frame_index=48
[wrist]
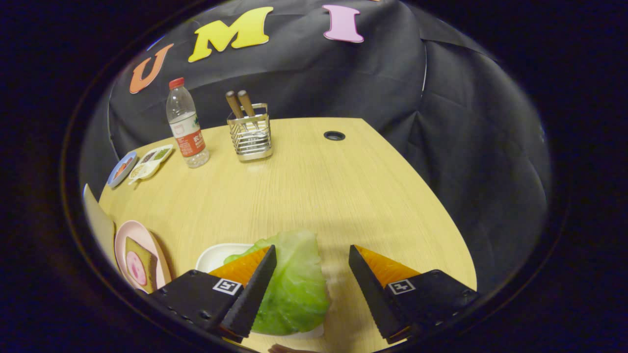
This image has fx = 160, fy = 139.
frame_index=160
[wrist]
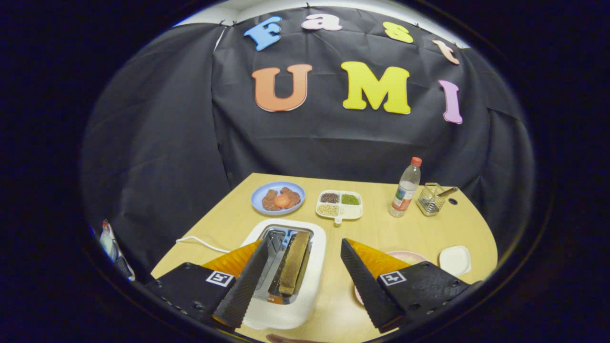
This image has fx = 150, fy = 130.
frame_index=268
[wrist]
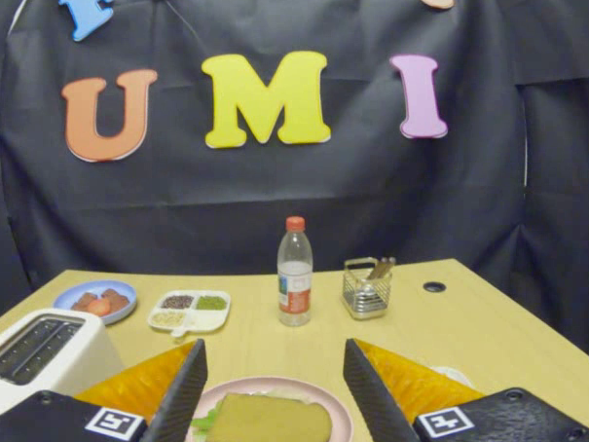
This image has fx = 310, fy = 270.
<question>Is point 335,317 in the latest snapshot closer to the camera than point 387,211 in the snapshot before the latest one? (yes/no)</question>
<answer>no</answer>
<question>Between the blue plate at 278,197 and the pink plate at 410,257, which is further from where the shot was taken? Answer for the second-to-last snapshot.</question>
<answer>the blue plate</answer>
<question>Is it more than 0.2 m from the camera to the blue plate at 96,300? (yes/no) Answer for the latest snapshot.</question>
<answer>yes</answer>
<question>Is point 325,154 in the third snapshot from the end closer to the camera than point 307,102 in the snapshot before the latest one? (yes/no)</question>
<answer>yes</answer>
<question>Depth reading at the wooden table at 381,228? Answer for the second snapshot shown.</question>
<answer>0.414 m</answer>
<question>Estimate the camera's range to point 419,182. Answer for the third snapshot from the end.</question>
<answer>0.303 m</answer>
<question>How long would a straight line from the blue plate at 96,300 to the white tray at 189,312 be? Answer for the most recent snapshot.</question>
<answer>0.218 m</answer>
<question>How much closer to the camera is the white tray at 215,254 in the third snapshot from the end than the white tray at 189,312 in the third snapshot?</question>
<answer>0.447 m</answer>
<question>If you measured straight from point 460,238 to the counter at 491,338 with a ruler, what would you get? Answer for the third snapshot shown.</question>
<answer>0.575 m</answer>
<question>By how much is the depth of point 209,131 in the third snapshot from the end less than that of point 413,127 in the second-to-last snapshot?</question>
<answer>0.166 m</answer>
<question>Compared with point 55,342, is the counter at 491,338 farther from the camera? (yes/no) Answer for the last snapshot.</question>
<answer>yes</answer>
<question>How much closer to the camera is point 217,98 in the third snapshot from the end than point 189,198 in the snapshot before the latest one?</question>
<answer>0.161 m</answer>
